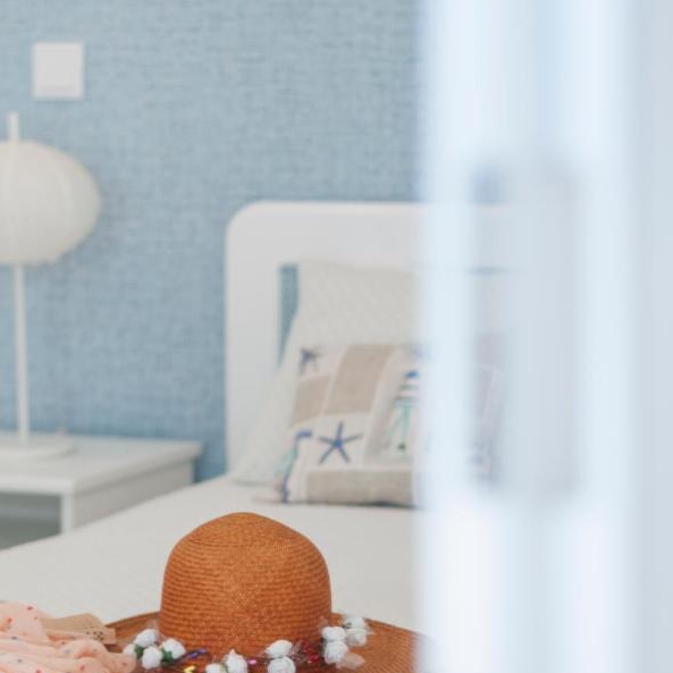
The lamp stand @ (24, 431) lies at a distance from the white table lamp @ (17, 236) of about 1.3 feet.
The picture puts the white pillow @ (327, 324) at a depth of 13.6 feet.
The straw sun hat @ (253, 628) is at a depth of 8.7 feet.
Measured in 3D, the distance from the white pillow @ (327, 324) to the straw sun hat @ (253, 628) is 5.1 feet.
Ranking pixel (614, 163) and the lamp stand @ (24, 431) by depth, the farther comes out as the lamp stand @ (24, 431).
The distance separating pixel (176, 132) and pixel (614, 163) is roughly 9.7 feet.
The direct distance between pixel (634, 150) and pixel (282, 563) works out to 3.7 feet.
